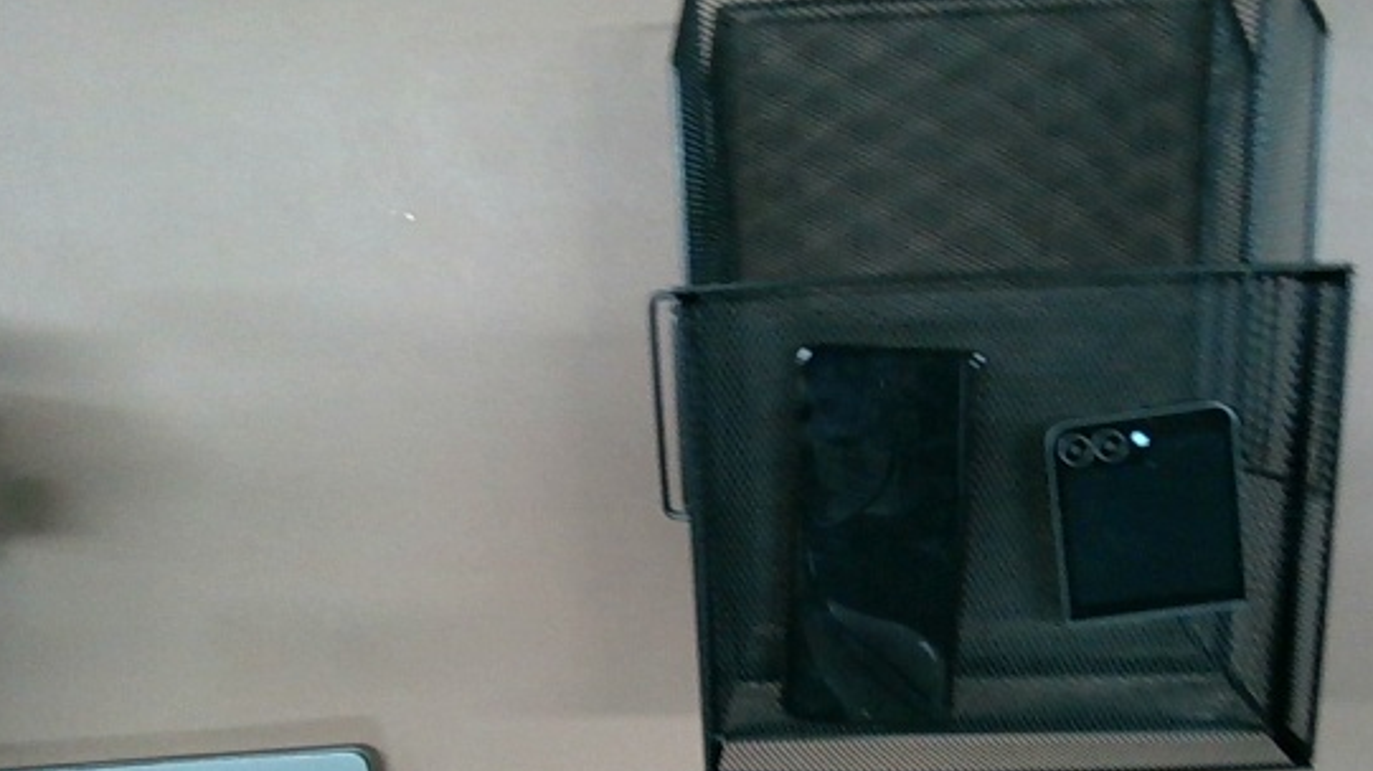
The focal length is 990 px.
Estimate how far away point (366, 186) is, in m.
0.509
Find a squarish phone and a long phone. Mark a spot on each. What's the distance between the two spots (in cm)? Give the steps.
Squarish phone: pixel (1143, 511), depth: about 38.0 cm
Long phone: pixel (876, 531), depth: about 39.1 cm
Difference in the image plane: about 10.3 cm
Depth difference = 39.1 - 38.0 = 1.1 cm
Total distance = sqrt(difference in the image plane^2 + depth difference^2) = sqrt(10.3^2 + 1.1^2) = 10.4 cm
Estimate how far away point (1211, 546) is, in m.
0.381
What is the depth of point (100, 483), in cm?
54.8
